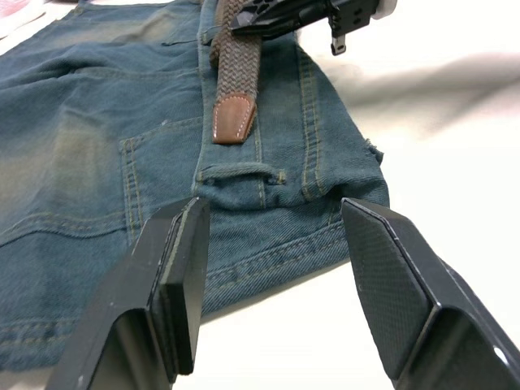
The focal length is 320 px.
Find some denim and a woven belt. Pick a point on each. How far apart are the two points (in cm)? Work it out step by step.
Denim: at (109, 93), depth ≈ 29.1 cm
Woven belt: at (236, 54), depth ≈ 24.1 cm
Difference across the image ≈ 12.1 cm
Depth difference = 29.1 − 24.1 = 5.0 cm
Straight-line distance = √(difference across the image² + depth difference²) = √(12.1² + 5.0²) = 13.1 cm
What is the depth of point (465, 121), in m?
0.24
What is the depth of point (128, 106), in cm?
27.9
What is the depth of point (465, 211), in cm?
19.2
